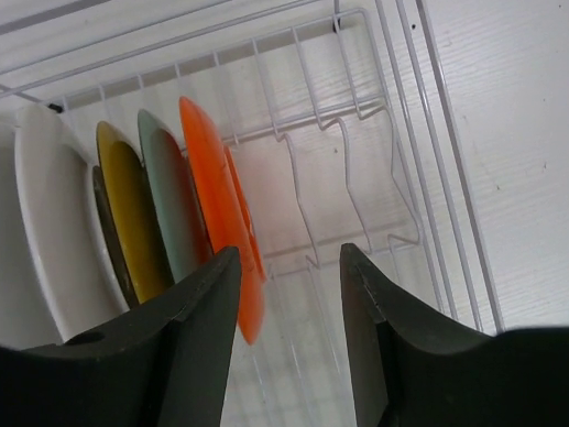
(1) Guess how far the orange plate located at (209, 183) is from the lens. Tell me briefly.
Solution: Looks like 19.9 cm.
(2) Camera-to-spot at (107, 86) range? Answer in a sentence.
Solution: That's 34.1 cm.
(3) What is the depth value of the spot at (429, 115)? Answer in a sentence.
Solution: I'd estimate 31.2 cm.
